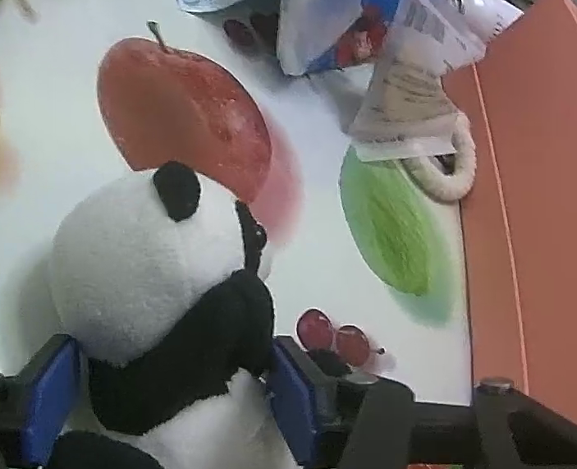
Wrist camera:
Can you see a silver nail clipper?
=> No.
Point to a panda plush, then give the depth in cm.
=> 167,316, 13 cm
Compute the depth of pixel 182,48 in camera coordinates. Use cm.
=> Roughly 27 cm.
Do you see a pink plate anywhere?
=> No.
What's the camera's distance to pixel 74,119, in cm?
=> Roughly 21 cm.
